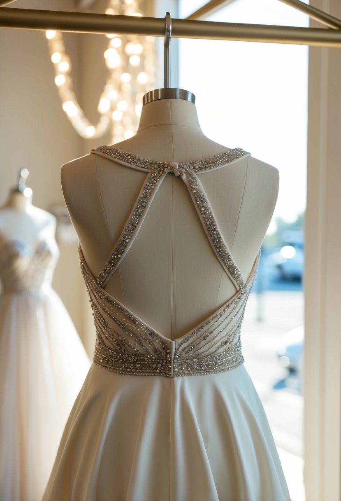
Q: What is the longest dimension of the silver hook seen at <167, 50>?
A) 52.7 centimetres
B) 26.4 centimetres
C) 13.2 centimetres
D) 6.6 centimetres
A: C)
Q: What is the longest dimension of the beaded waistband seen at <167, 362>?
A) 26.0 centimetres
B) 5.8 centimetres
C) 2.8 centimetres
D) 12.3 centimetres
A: A)
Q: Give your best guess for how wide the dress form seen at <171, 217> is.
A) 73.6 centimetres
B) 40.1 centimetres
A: B)
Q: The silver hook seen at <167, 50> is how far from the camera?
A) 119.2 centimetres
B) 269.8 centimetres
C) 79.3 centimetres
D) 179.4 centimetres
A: A)
